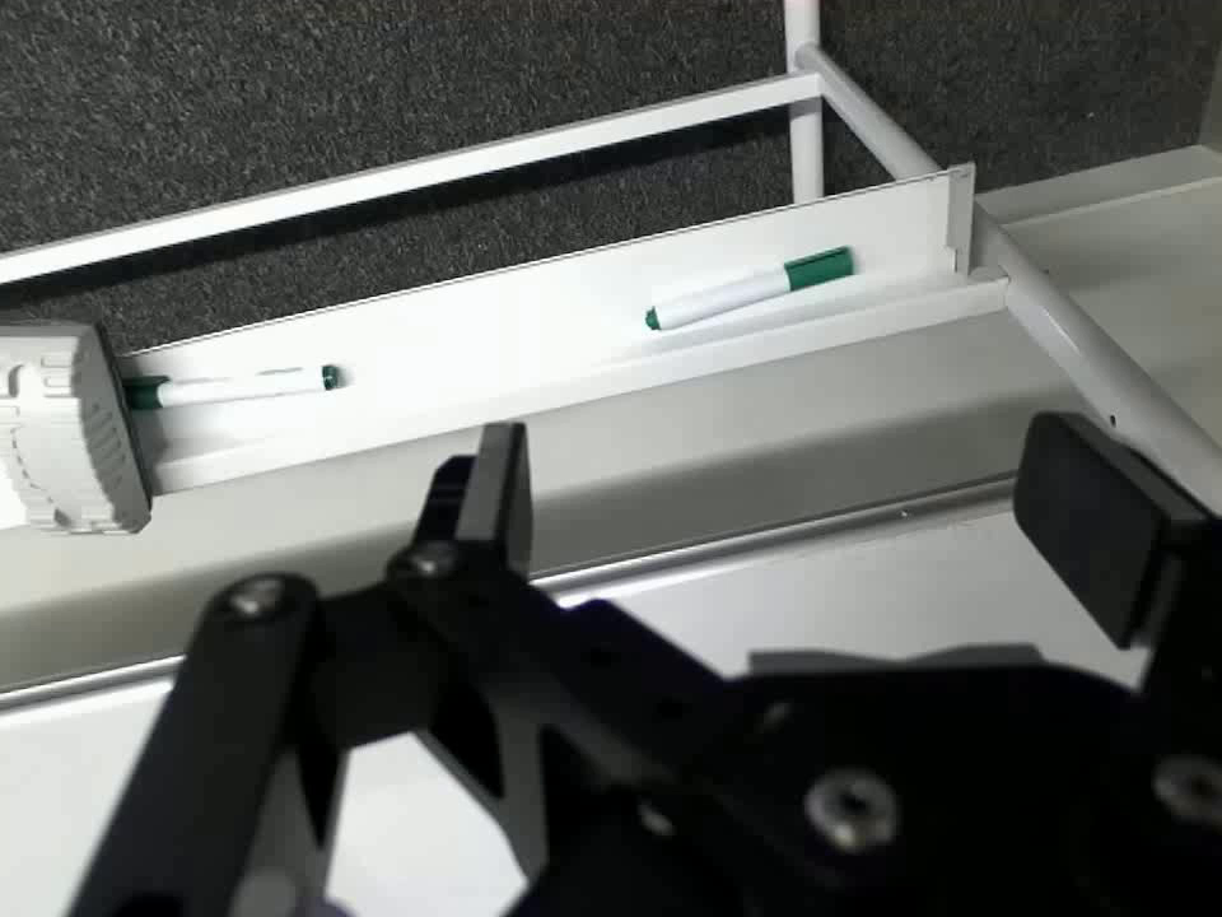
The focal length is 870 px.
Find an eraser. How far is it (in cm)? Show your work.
Location: (65, 427)
Edge pixels: (31, 323), (85, 533)
Size in pixels = √((85 - 31)² + (533 - 323)²) = 217 px
Physical size ≈ 14.8 cm
Distance from the camera = focal length · physical size / size in pixels = 870 · 14.8 / 217 = 59.3 cm
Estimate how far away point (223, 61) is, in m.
1.06
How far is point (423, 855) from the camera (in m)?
0.55
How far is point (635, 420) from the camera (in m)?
0.97
